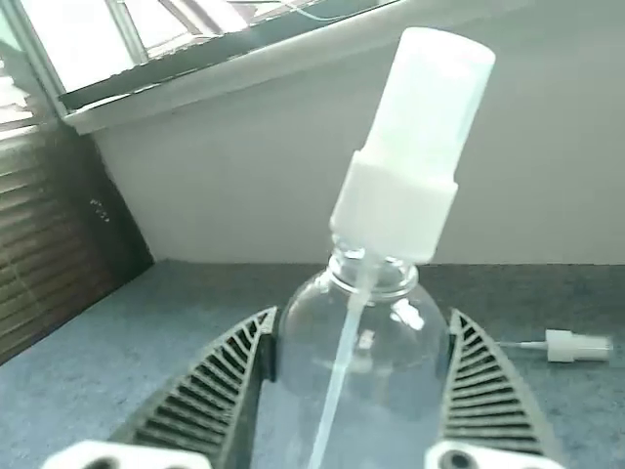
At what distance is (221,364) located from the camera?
98 millimetres

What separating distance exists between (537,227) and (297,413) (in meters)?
0.387

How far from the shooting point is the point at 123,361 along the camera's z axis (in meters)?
0.508

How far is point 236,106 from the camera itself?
20.98 inches

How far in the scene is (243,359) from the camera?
102 millimetres

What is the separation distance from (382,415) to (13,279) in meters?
0.695

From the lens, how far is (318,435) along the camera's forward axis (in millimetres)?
107

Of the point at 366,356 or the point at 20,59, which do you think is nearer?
the point at 366,356

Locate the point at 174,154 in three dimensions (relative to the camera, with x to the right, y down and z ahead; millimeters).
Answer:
(-212, -114, 628)

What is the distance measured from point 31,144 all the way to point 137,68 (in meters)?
0.226

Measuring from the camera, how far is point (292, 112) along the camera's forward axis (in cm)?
49.8

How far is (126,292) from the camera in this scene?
27.51 inches

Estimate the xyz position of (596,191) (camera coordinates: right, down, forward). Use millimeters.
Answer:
(239, -39, 388)

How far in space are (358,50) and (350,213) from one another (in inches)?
13.89

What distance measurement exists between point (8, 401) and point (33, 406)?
56 mm

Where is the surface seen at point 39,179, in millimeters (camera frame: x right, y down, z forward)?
(-418, -82, 650)

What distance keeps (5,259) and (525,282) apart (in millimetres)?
669

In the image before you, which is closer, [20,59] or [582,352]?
[582,352]

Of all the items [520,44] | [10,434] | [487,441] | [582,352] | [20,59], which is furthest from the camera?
[20,59]

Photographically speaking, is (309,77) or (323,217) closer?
(309,77)

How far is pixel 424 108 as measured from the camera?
80 millimetres

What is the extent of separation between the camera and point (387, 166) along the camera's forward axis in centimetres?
8.4

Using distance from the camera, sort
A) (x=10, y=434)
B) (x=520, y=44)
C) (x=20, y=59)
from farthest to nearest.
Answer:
(x=20, y=59) > (x=10, y=434) > (x=520, y=44)
